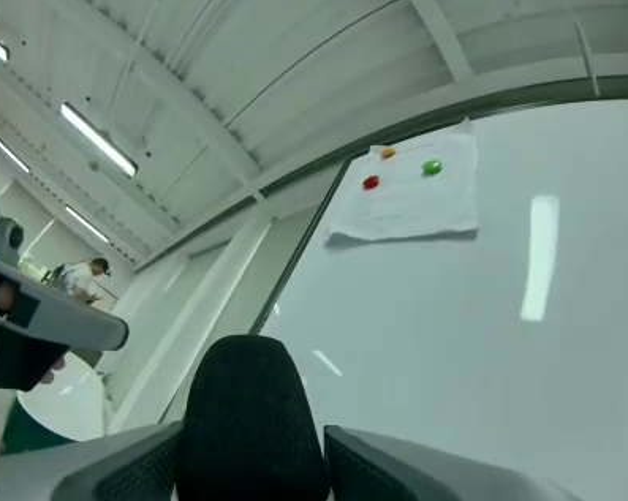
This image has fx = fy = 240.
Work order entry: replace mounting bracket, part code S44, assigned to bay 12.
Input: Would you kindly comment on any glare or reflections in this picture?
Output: Bright streaks of light, apparently from the ceiling lamps, are reflected on the glossy board.
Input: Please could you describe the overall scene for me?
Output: The view is tilted upwards inside a bright room with a white beamed ceiling and long tube lights. A large glossy board with a sheet attached to it fills much of the right side, while dark and grey gripper parts sit along the bottom edge. A person in a light top and dark cap is in the background on the left.
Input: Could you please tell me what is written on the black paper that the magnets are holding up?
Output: The paper held up by the magnets is actually white, and any writing on it is too faint to read.
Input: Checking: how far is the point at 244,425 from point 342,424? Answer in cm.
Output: The point at 244,425 and point 342,424 sit about 11cm from each other.
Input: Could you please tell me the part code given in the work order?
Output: The part code is S44.
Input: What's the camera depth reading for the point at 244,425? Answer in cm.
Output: The image puts the point at 244,425 at a depth of 8cm.
